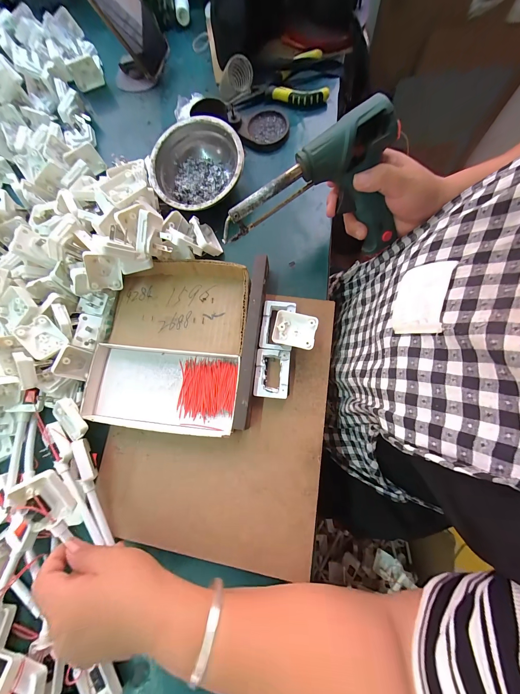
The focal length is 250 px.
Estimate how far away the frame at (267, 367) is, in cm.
29.9
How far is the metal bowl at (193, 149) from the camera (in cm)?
34.1
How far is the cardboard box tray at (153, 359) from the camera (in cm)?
31.4
